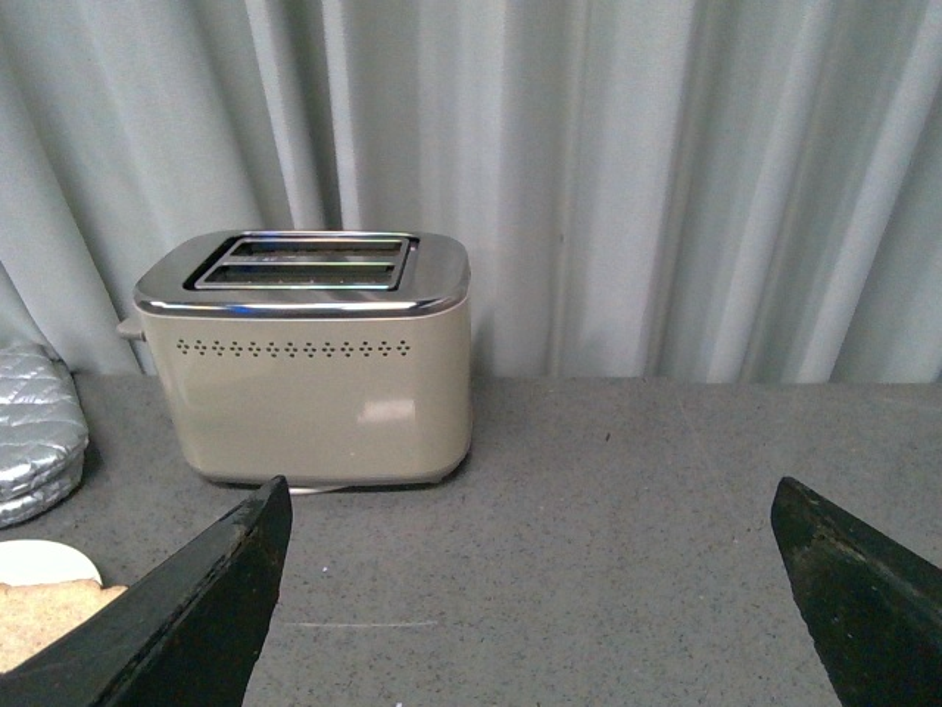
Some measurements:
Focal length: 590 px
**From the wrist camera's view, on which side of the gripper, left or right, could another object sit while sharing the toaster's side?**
left

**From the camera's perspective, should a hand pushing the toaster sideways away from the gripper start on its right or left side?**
right

